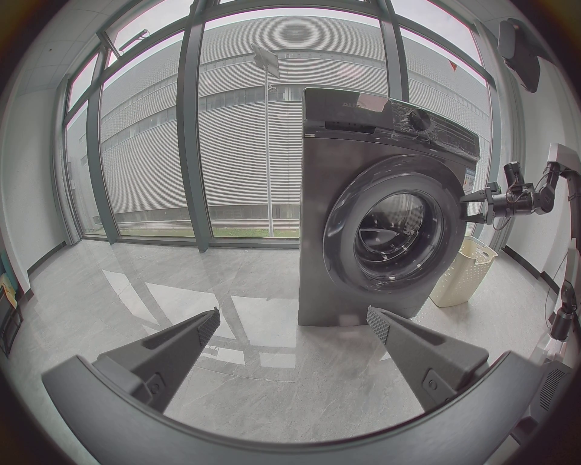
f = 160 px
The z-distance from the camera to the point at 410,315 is 23 in.
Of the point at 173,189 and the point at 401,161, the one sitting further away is the point at 173,189.
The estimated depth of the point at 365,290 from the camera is 20 in.
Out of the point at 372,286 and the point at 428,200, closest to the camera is the point at 428,200.
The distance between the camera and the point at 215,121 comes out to 36 in.
